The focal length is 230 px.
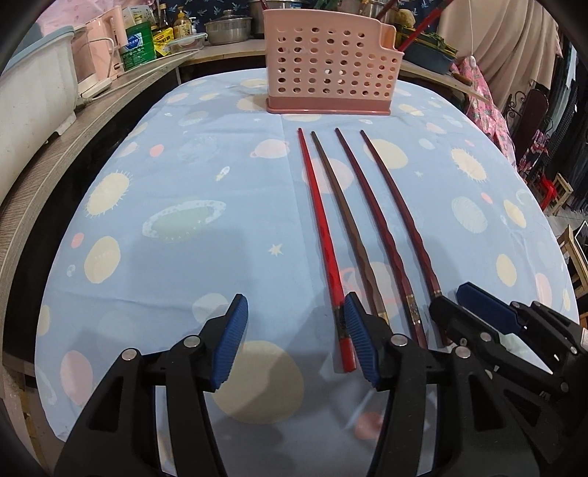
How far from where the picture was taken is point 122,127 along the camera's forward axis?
26.5cm

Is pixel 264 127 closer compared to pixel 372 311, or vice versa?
pixel 372 311

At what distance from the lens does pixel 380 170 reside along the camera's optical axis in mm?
205

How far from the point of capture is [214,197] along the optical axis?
180 mm

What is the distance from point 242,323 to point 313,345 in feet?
0.140

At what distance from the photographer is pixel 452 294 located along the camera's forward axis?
0.135 meters

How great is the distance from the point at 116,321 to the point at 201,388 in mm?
112

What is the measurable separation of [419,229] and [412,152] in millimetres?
117

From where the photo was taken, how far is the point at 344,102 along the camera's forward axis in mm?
261

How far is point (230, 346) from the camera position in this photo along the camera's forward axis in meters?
0.084

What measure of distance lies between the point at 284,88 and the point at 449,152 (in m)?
0.234

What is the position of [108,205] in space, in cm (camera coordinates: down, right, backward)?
(-3.4, -19.6, -17.6)

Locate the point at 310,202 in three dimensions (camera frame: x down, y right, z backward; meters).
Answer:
(-0.028, 0.013, -0.178)

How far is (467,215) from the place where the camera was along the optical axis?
0.583 feet

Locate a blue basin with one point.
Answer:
[434,55]

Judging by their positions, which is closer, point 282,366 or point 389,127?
point 282,366

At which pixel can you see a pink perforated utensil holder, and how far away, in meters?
[328, 61], 0.212 meters

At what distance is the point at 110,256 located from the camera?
0.145 m

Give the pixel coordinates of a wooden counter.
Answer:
(92, 109)

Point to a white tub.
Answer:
(33, 91)

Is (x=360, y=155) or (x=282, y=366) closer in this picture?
(x=282, y=366)
